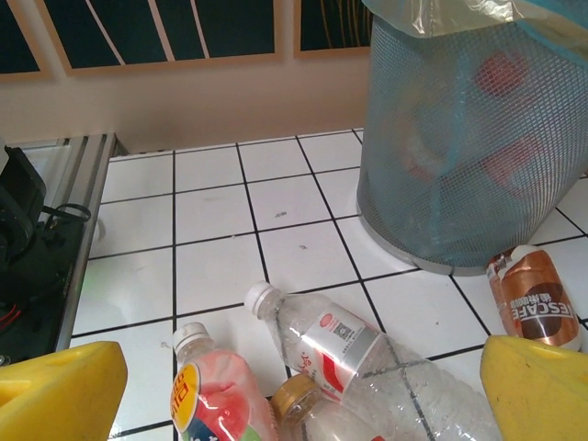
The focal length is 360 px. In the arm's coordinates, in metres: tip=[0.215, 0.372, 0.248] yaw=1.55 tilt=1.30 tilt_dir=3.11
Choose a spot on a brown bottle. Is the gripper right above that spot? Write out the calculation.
Brown bottle: pixel (535, 298)
Spot straight below the gripper: below the image
Gap right in the image ≈ 0.216 m
Gap up in the image ≈ 0.147 m
Image right, in the arm's axes = (cos(yaw), sin(yaw)) = (cos(1.55), sin(1.55)) = (0.021, 1.000)
Image up, in the arm's axes = (-sin(yaw), cos(yaw)) = (-1.000, 0.021)
Move = gap right × image right + gap up × image up = 0.216 × (0.021, 1.000) + 0.147 × (-1.000, 0.021) = (-0.142, 0.219) m
Target = tip + move = (0.215, 0.372) + (-0.142, 0.219) = (0.073, 0.591) m
Distance to move = √((-0.142)² + 0.219²) = 0.261 m
Lined up (within 0.02 m)? 0.261 ≥ 0.02, so no
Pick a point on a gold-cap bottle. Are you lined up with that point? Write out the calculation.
Gold-cap bottle: pixel (299, 395)
Spot straight below the gripper: below the image
Gap right in the image ≈ 0.008 m
Gap up in the image ≈ 0.069 m
Image right, in the arm's axes = (cos(yaw), sin(yaw)) = (cos(1.55), sin(1.55)) = (0.021, 1.000)
Image up, in the arm's axes = (-sin(yaw), cos(yaw)) = (-1.000, 0.021)
Move = gap right × image right + gap up × image up = 0.008 × (0.021, 1.000) + 0.069 × (-1.000, 0.021) = (-0.069, 0.009) m
Target = tip + move = (0.215, 0.372) + (-0.069, 0.009) = (0.146, 0.381) m
Distance to move = √((-0.069)² + 0.009²) = 0.070 m
Lined up (within 0.02 m)? 0.070 ≥ 0.02, so no
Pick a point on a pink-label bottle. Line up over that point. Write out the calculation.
Pink-label bottle: pixel (215, 400)
Spot straight below the gripper: below the image
Gap right in the image ≈ -0.051 m
Gap up in the image ≈ 0.057 m
Image right, in the arm's axes = (cos(yaw), sin(yaw)) = (cos(1.55), sin(1.55)) = (0.021, 1.000)
Image up, in the arm's axes = (-sin(yaw), cos(yaw)) = (-1.000, 0.021)
Move = gap right × image right + gap up × image up = -0.051 × (0.021, 1.000) + 0.057 × (-1.000, 0.021) = (-0.058, -0.050) m
Target = tip + move = (0.215, 0.372) + (-0.058, -0.050) = (0.157, 0.322) m
Distance to move = √((-0.058)² + (-0.050)²) = 0.077 m
Lined up before the move (within 0.02 m)? 0.077 ≥ 0.02, so no
